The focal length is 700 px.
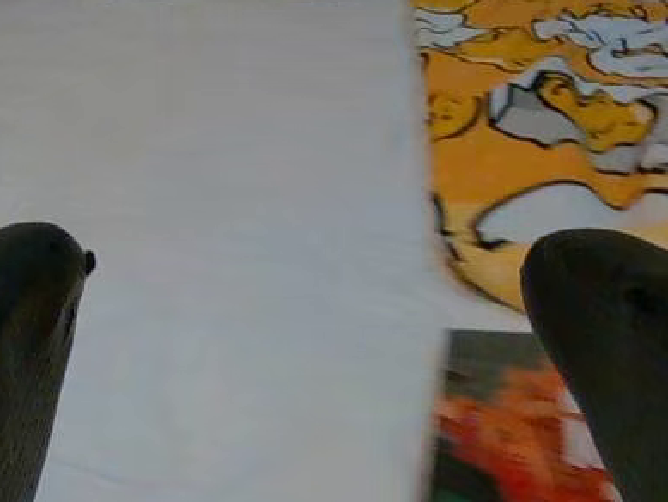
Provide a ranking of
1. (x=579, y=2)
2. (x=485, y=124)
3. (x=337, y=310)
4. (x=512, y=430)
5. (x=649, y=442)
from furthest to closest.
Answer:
(x=579, y=2) → (x=485, y=124) → (x=337, y=310) → (x=512, y=430) → (x=649, y=442)

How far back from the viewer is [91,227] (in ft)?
1.507

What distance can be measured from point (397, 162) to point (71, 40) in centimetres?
50.3

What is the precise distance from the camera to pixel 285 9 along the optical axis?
3.184 feet

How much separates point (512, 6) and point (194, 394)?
2.580ft

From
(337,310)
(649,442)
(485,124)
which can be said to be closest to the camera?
(649,442)

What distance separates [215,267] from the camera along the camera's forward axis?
42.4 cm

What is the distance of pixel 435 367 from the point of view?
0.351 meters

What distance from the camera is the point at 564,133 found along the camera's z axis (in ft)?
1.834

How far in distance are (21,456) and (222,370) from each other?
0.274 meters

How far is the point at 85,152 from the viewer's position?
0.563 m

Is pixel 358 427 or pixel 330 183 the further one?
pixel 330 183

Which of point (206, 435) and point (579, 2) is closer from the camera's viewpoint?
point (206, 435)

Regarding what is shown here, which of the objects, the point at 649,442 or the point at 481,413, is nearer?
the point at 649,442

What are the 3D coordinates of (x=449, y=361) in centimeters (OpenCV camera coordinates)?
(5.2, 5.1, 34.2)

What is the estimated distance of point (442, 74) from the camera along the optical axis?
0.696 metres

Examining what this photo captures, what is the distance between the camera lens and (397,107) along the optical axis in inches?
25.95

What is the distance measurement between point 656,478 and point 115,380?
29.3 centimetres

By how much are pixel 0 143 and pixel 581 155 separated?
46.6 centimetres

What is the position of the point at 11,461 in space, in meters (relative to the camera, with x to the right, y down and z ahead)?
(-0.034, 0.022, 0.072)

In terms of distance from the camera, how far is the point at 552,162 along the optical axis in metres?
0.517

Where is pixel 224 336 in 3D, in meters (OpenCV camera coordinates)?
(-0.059, 0.045, 0.370)

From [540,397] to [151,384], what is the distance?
0.574 feet
